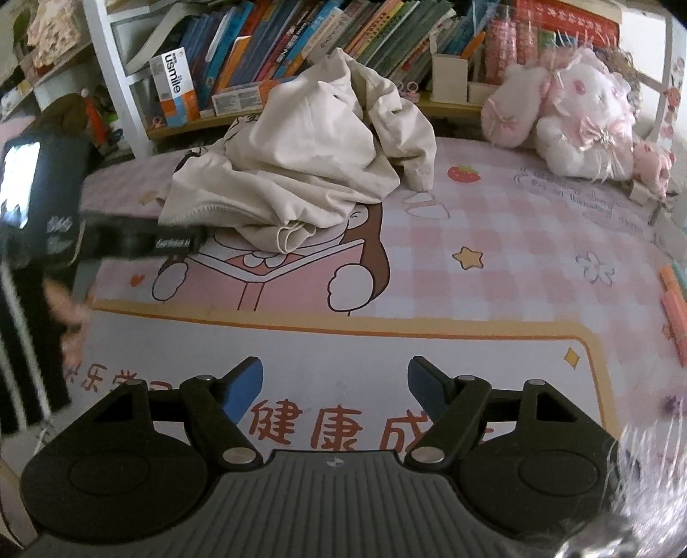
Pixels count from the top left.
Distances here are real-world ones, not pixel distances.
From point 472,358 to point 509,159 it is 293 millimeters.
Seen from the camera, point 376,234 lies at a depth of 261 millimeters.
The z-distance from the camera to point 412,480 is 48 millimeters.
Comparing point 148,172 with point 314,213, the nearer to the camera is point 314,213.
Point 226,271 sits 251 millimeters from the camera.
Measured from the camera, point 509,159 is 336 millimeters away.
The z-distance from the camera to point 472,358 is 177 millimeters.
